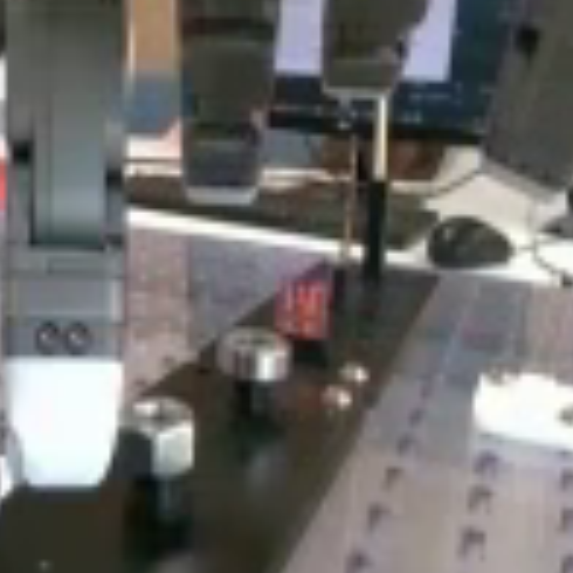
Is point (564, 359) less than 8 inches out from the lens?
no
Compute the depth of point (295, 412) in camera coordinates. Roughly is fine.
10 inches
Quick one: depth of point (394, 219)? Roughly is fine.
40 inches
